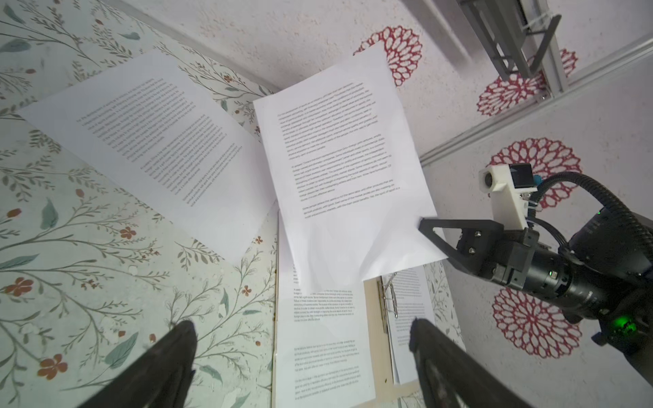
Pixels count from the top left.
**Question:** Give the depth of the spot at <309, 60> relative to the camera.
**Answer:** Approx. 51.9 centimeters

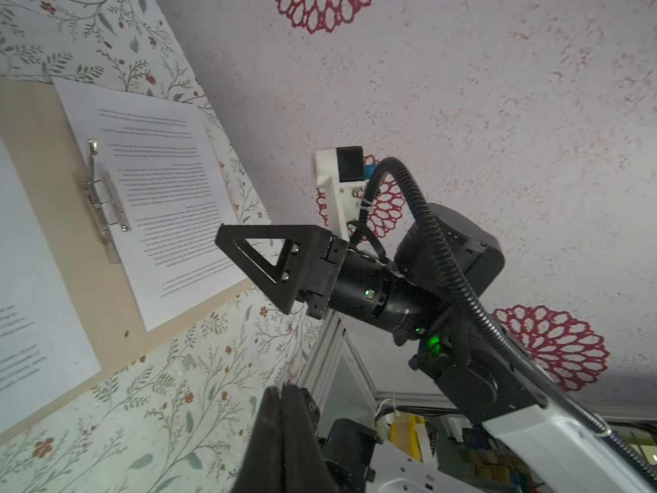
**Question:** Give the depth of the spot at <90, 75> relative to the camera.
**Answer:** Approx. 31.2 centimeters

